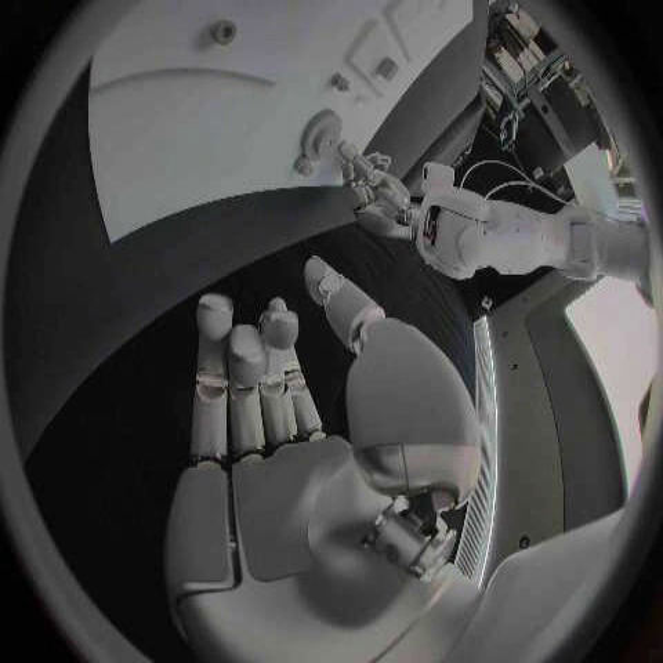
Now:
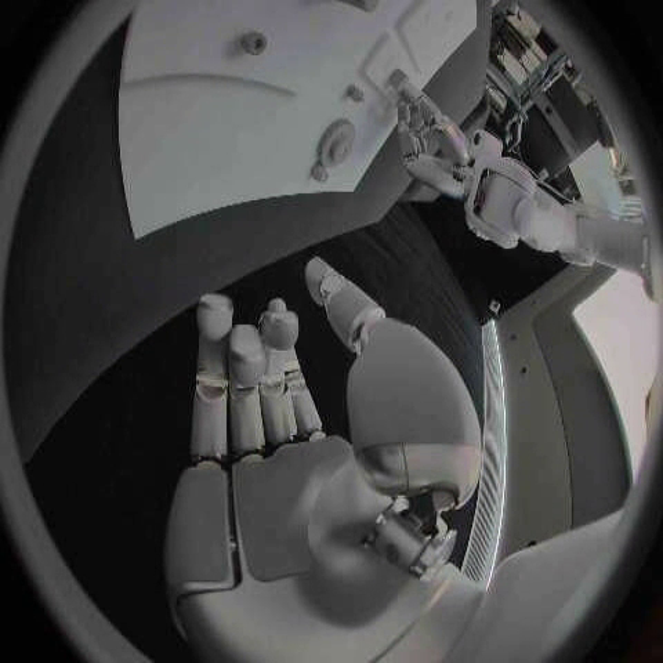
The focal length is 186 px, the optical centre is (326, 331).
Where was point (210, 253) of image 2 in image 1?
[192, 252]
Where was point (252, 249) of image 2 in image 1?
[236, 246]
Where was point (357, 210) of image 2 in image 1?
[346, 205]
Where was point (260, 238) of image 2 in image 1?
[244, 234]
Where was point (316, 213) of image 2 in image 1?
[303, 208]
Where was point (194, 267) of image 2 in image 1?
[175, 266]
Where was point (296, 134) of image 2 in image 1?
[277, 127]
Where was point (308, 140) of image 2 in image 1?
[291, 132]
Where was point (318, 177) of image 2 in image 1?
[302, 171]
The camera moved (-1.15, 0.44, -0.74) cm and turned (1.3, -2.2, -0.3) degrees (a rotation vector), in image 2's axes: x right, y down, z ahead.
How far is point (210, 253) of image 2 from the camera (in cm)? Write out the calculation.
Match in image 1: (192, 252)
Lens distortion: too large to triangulate
Depth ≈ 20.8 cm
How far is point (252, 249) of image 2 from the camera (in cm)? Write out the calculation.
Match in image 1: (236, 246)
Lens distortion: too large to triangulate
Depth ≈ 27.9 cm
